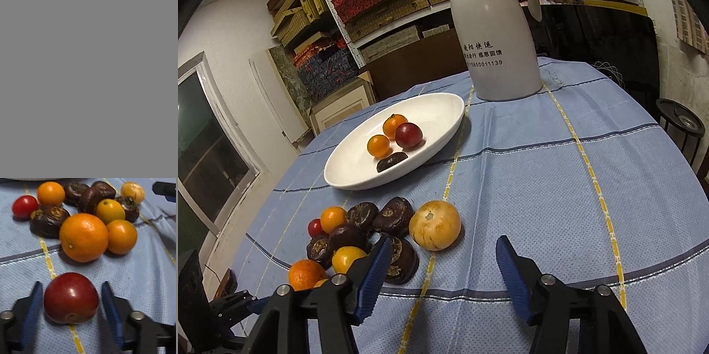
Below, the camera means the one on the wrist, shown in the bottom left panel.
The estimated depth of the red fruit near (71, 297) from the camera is 10 cm.
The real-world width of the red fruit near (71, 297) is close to 4 cm.
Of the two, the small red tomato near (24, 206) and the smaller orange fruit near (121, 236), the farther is the small red tomato.
